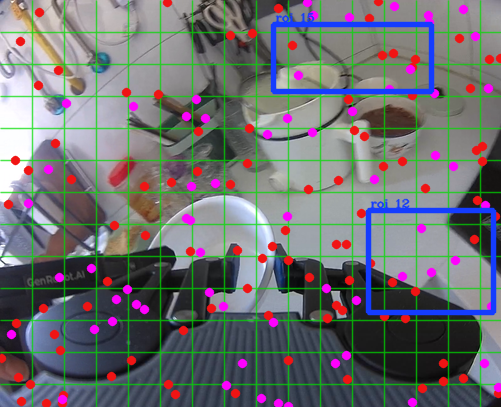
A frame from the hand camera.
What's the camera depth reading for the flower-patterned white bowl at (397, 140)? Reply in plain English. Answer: Approximately 31.3 cm.
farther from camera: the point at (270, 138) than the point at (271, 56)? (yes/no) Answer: No
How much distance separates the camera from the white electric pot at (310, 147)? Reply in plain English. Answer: Looks like 33.4 cm.
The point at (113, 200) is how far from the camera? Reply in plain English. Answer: The camera is 59.7 cm from the point at (113, 200).
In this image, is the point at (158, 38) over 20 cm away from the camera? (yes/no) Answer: Yes
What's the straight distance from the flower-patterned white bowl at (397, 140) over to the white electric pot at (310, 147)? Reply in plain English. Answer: Around 14.8 cm, point to point.
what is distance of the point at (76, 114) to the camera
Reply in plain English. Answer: About 43.6 cm.
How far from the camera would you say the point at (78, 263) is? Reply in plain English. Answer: Depth: 9.8 cm.
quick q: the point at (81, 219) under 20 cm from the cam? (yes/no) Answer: No
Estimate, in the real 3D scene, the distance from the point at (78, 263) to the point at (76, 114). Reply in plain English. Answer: Just about 54.0 cm.
